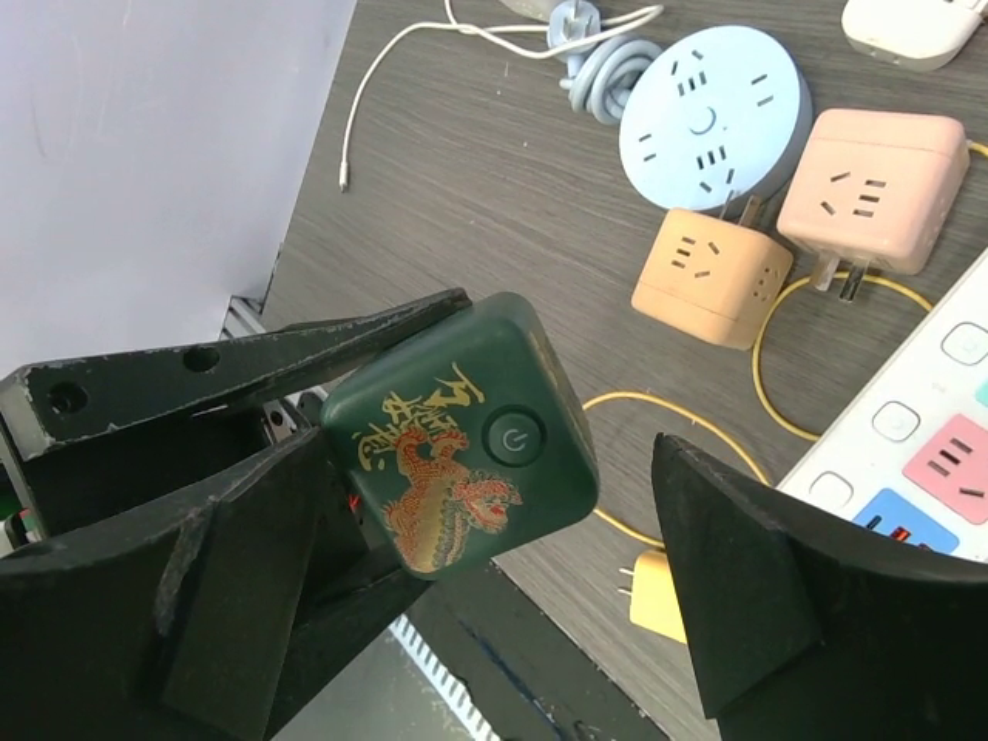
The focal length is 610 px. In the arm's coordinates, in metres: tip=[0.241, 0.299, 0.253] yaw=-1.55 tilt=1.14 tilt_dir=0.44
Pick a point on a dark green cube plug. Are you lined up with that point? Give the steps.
Dark green cube plug: pixel (460, 431)
Going straight down, the gripper lands at: (485, 442)
Offset right in the image ~ -0.002 m
Offset up in the image ~ 0.003 m
Image right, in the arm's axes = (cos(yaw), sin(yaw)) = (cos(-1.55), sin(-1.55)) = (0.021, -1.000)
Image up, in the arm's axes = (-sin(yaw), cos(yaw)) = (1.000, 0.021)
Move = offset right * image right + offset up * image up = -0.002 * (0.021, -1.000) + 0.003 * (1.000, 0.021) = (0.003, 0.002) m
Goal = tip + move = (0.241, 0.299) + (0.003, 0.002) = (0.244, 0.301) m
Length of the move = sqrt(0.003**2 + 0.002**2) = 0.004 m
Lined up (within 0.02 m)? 0.004 < 0.02, so yes
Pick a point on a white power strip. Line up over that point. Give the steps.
White power strip: pixel (900, 463)
Going straight down, the gripper lands at: (485, 442)
Offset right in the image ~ 0.059 m
Offset up in the image ~ -0.009 m
Image right, in the arm's axes = (cos(yaw), sin(yaw)) = (cos(-1.55), sin(-1.55)) = (0.021, -1.000)
Image up, in the arm's axes = (-sin(yaw), cos(yaw)) = (1.000, 0.021)
Move = offset right * image right + offset up * image up = 0.059 * (0.021, -1.000) + (-0.009) * (1.000, 0.021) = (-0.008, -0.059) m
Goal = tip + move = (0.241, 0.299) + (-0.008, -0.059) = (0.233, 0.240) m
Length of the move = sqrt((-0.008)**2 + (-0.059)**2) = 0.060 m
Lined up to begin with (within 0.02 m)? 0.060 >= 0.02, so no
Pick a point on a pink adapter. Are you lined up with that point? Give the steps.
Pink adapter: pixel (880, 176)
Going straight down, the gripper lands at: (485, 442)
Offset right in the image ~ 0.061 m
Offset up in the image ~ 0.110 m
Image right, in the arm's axes = (cos(yaw), sin(yaw)) = (cos(-1.55), sin(-1.55)) = (0.021, -1.000)
Image up, in the arm's axes = (-sin(yaw), cos(yaw)) = (1.000, 0.021)
Move = offset right * image right + offset up * image up = 0.061 * (0.021, -1.000) + 0.110 * (1.000, 0.021) = (0.111, -0.059) m
Goal = tip + move = (0.241, 0.299) + (0.111, -0.059) = (0.352, 0.240) m
Length of the move = sqrt(0.111**2 + (-0.059)**2) = 0.126 m
Lined up (within 0.02 m)? 0.126 >= 0.02, so no
